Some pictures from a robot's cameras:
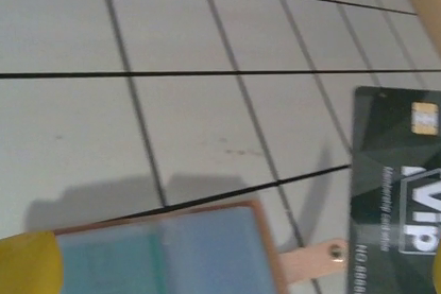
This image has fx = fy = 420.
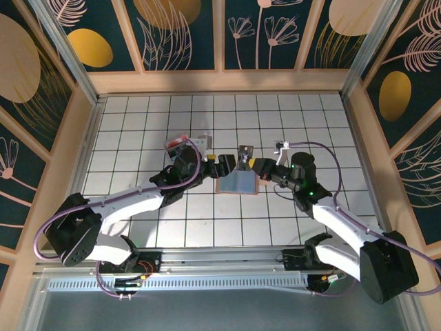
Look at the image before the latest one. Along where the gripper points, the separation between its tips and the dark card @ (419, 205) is 4.6 cm.
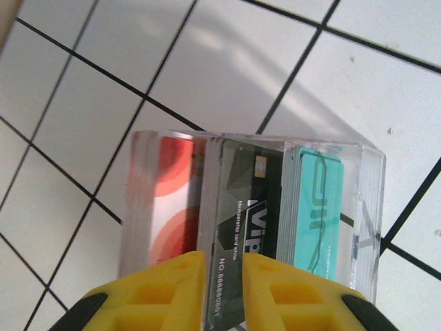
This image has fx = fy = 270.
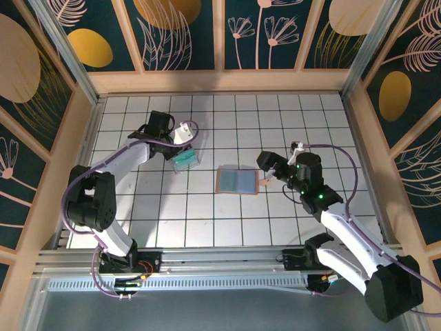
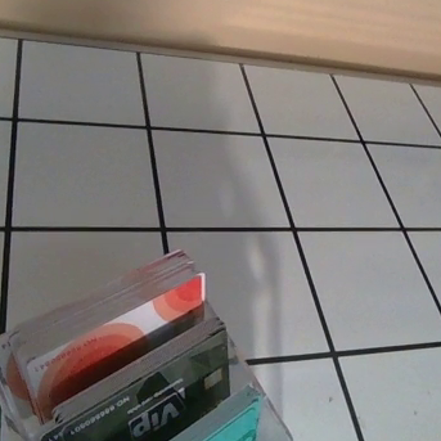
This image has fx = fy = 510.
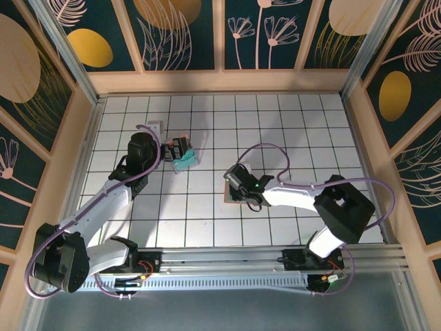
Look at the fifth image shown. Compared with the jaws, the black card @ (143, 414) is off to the left.
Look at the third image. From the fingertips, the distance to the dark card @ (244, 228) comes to 4.4 cm.
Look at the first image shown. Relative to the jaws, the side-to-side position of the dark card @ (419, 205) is 6.0 cm to the right.
